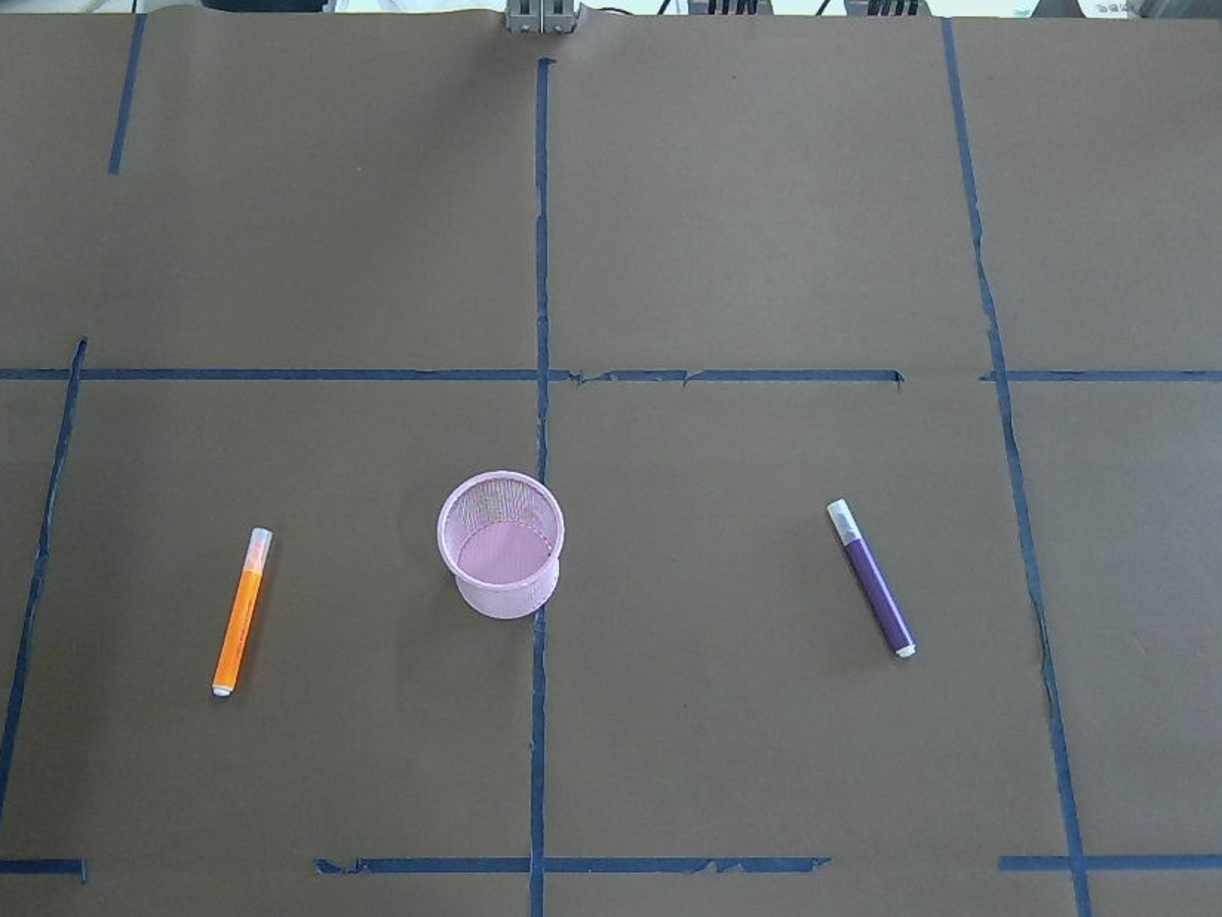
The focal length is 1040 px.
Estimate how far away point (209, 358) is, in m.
0.899
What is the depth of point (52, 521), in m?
0.851
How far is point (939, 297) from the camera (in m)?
0.931
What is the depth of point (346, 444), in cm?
87.3
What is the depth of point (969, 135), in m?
0.987
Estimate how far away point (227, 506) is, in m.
0.856
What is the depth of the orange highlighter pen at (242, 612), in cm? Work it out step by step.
Actual size ≈ 13.6 cm
Opposite edges: (220, 696), (264, 528)
Apparent size = √((264 - 220)² + (696 - 528)²) = 174 px
Distance = focal length × actual size / apparent size = 1040 × 13.6 / 174 = 81.3 cm
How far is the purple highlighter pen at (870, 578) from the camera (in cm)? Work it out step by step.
Actual size ≈ 13.6 cm
Opposite edges: (833, 501), (907, 656)
Apparent size = √((907 - 833)² + (656 - 501)²) = 172 px
Distance = focal length × actual size / apparent size = 1040 × 13.6 / 172 = 82.2 cm
